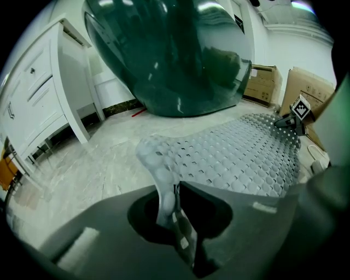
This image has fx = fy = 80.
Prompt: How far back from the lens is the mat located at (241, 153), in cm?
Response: 20.6 cm

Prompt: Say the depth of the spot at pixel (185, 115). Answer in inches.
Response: 16.4 in

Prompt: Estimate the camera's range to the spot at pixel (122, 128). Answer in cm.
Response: 41.0 cm

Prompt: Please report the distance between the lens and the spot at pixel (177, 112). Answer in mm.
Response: 406 mm

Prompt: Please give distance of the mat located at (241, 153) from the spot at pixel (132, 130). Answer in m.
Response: 0.442 m

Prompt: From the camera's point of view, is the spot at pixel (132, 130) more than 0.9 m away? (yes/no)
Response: no

